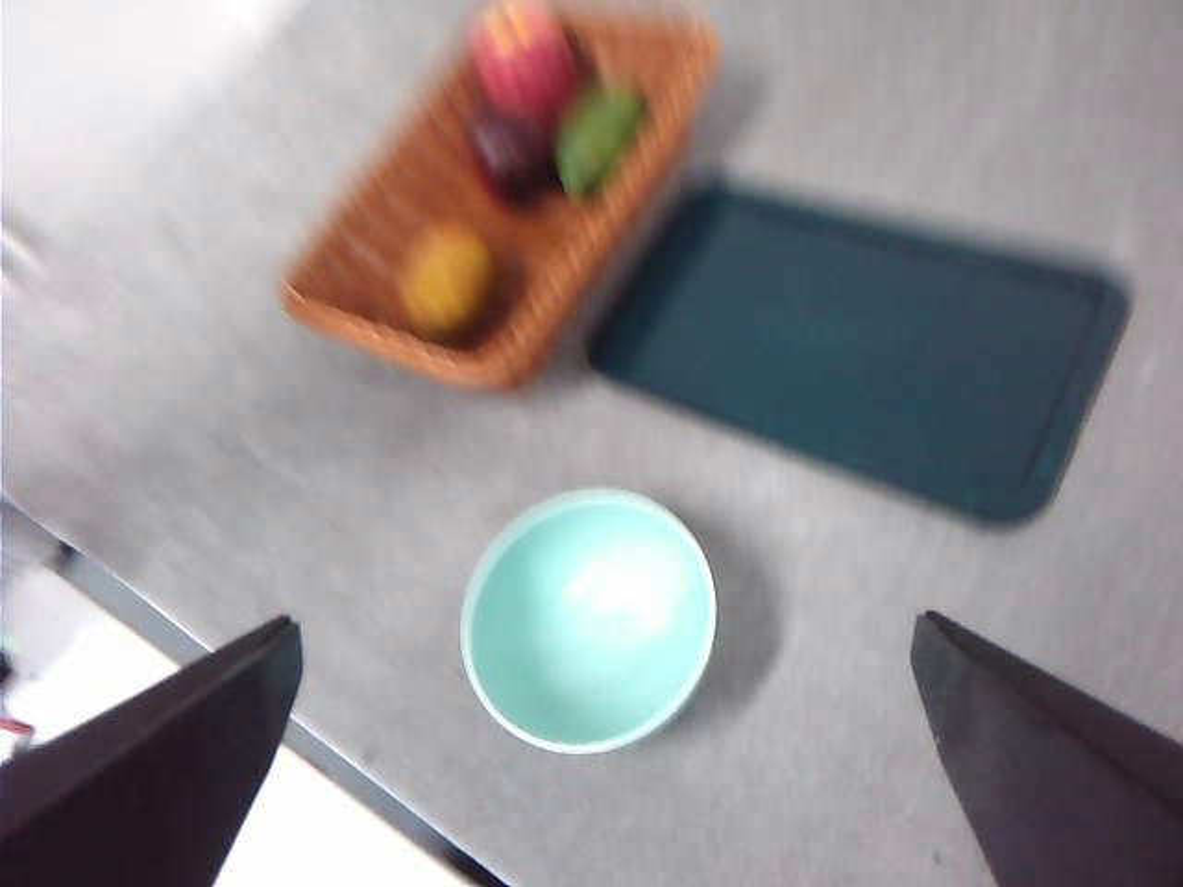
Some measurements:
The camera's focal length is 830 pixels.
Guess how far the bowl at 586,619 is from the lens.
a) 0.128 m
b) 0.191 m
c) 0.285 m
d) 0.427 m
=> d
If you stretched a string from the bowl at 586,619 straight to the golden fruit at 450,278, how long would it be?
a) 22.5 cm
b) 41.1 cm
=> a
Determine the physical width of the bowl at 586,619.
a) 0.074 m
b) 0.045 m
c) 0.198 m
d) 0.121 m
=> d
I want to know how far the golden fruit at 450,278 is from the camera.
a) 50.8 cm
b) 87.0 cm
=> a
